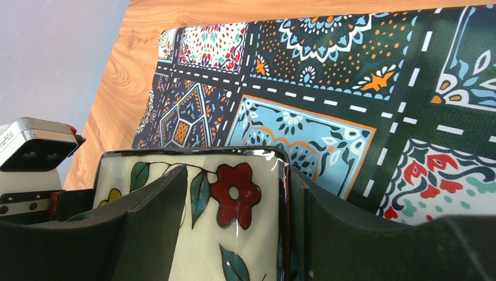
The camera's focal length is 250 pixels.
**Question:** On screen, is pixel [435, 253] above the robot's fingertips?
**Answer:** no

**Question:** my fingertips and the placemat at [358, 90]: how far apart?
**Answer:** around 8.2 cm

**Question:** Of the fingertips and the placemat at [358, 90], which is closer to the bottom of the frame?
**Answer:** the fingertips

